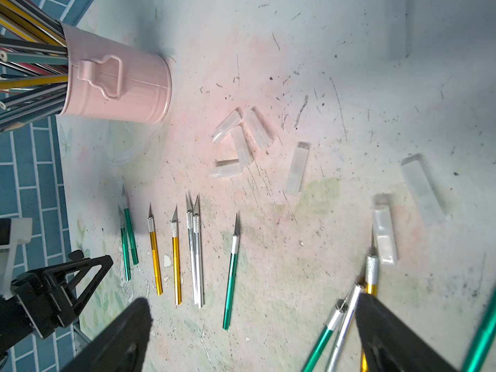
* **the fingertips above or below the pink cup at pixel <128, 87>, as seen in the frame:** below
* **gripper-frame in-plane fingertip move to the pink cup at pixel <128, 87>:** 14.4 cm to the left, 4.9 cm up
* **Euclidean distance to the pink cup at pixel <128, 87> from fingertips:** 27.3 cm
